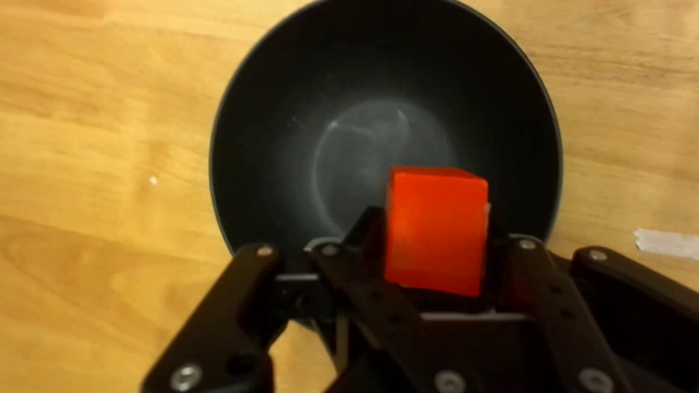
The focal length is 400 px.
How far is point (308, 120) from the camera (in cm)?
25.2
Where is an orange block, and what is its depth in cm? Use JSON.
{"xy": [438, 209], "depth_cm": 14.0}
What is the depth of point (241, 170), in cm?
22.1
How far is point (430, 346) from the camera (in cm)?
7.7
